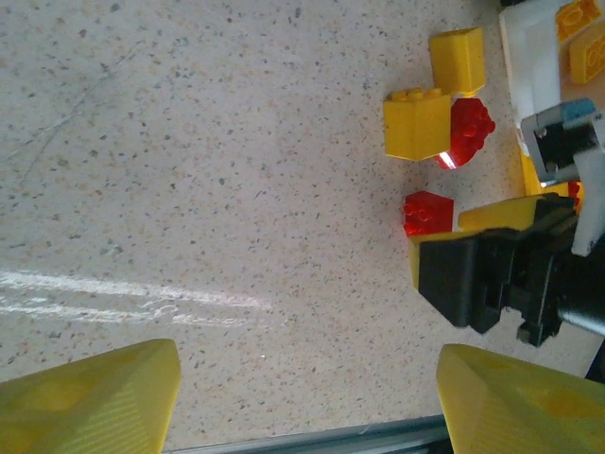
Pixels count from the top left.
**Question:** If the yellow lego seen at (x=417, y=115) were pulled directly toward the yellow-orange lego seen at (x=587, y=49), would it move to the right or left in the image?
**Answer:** right

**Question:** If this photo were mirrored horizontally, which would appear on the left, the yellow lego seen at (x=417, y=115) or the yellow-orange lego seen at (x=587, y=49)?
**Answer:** the yellow-orange lego

